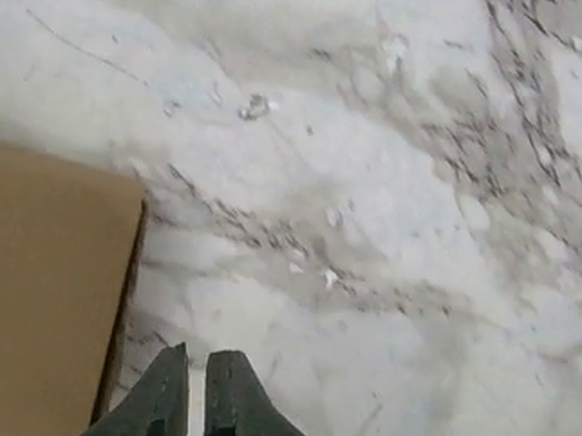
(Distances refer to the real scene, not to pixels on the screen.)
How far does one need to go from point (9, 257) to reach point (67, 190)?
0.072ft

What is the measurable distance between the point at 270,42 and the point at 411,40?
1.70 inches

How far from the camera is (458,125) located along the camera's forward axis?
0.751ft

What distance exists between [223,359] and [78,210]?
2.52 inches

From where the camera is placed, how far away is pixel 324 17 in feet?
0.706

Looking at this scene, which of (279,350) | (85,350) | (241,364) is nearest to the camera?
(241,364)

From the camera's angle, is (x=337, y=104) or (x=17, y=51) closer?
(x=17, y=51)

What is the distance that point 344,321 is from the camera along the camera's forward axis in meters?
0.230

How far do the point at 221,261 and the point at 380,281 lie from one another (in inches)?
2.04

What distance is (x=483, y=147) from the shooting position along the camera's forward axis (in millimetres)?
232

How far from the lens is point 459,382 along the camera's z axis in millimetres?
242

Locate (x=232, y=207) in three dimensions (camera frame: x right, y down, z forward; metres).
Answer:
(-0.018, -0.003, 0.216)

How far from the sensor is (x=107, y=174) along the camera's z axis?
18.9 centimetres

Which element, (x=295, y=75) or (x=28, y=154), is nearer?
(x=28, y=154)

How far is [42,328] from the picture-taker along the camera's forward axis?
0.176 metres

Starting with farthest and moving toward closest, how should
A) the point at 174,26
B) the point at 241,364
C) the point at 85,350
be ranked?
the point at 174,26, the point at 85,350, the point at 241,364

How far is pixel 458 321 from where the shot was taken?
238mm

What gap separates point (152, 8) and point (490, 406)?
6.66 inches

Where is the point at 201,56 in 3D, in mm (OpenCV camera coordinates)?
(-26, -46, 209)

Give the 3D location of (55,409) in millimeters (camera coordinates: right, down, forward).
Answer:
(-62, 50, 179)

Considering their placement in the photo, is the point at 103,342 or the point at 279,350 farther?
the point at 279,350

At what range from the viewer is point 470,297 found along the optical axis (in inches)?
9.38

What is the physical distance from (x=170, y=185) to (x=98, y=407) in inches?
2.67
